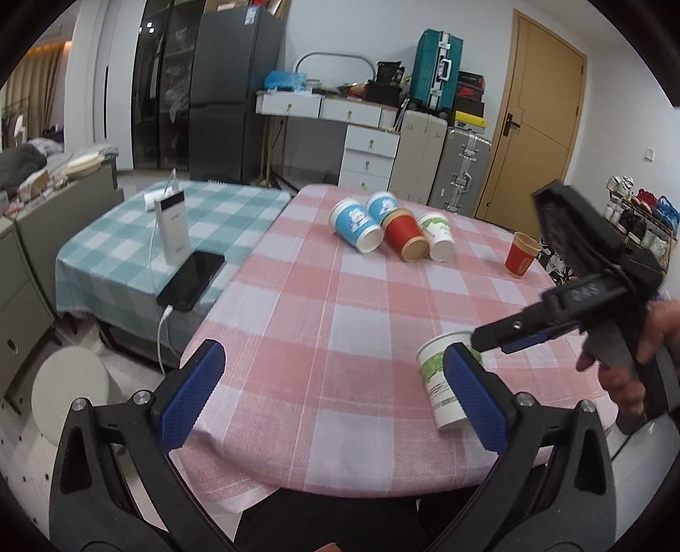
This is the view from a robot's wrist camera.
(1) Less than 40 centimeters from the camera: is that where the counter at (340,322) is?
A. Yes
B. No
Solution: A.
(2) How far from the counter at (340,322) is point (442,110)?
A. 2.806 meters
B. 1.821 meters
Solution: B.
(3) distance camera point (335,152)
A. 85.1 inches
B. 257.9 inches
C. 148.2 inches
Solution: A.
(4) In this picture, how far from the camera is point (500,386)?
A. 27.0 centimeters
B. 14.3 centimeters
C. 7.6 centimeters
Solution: C.
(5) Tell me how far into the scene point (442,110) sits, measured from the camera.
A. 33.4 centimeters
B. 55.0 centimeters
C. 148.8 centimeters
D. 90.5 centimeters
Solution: C.
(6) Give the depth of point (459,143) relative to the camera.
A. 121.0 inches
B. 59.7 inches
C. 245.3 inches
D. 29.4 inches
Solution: B.
